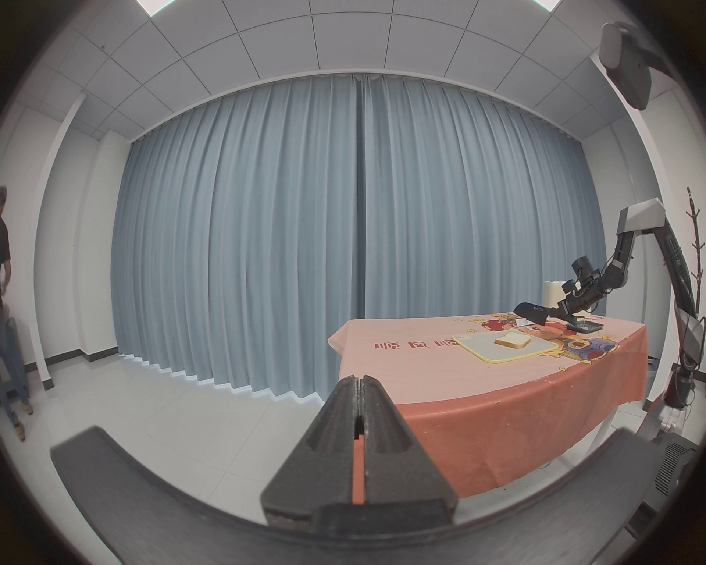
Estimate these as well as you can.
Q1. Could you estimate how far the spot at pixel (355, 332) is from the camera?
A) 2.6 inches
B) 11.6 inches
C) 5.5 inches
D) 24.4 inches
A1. D) 24.4 inches

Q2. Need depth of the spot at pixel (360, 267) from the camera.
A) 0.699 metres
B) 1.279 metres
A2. B) 1.279 metres

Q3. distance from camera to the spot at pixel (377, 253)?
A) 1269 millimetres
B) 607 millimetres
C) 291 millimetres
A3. A) 1269 millimetres

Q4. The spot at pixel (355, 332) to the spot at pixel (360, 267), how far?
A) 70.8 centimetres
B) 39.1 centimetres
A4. A) 70.8 centimetres

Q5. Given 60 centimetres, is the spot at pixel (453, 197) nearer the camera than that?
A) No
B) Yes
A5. A) No

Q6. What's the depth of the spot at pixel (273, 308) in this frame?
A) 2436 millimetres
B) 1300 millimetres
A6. B) 1300 millimetres

